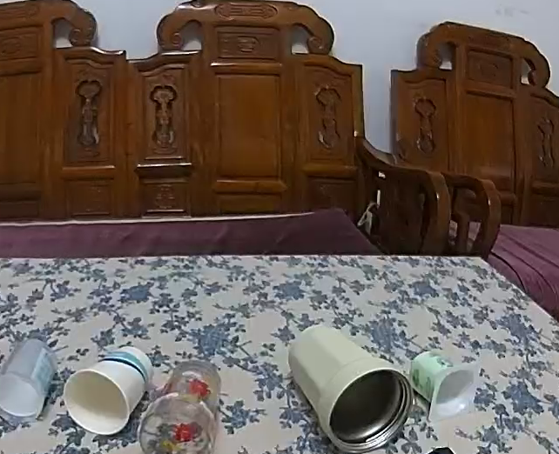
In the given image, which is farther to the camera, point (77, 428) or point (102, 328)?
point (102, 328)

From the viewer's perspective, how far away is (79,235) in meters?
1.331

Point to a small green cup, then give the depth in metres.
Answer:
[443,381], 0.525 metres

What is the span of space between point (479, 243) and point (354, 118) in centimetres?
63.7

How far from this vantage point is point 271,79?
5.134 ft

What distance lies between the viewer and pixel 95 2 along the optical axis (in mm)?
1457

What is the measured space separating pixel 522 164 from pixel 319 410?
1529 millimetres

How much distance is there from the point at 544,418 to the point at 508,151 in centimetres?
134.9

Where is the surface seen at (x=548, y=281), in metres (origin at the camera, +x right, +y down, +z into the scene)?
(0.649, 0.107, 1.168)

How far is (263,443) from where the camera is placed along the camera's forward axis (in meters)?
0.481

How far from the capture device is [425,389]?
21.23 inches

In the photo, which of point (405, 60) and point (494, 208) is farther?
point (405, 60)

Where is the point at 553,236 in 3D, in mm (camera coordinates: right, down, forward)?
(906, 1, 1606)

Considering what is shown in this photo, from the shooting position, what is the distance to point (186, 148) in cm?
153.7

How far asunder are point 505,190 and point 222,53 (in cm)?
101.4

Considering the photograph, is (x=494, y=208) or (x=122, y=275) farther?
(x=494, y=208)

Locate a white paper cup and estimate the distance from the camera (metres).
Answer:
(105, 390), 0.462 metres

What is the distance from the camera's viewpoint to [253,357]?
0.627 metres

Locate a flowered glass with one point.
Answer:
[182,427]

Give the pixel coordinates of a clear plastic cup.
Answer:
(25, 379)

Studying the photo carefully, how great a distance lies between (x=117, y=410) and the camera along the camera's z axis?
18.23 inches

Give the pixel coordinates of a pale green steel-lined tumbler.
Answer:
(347,388)
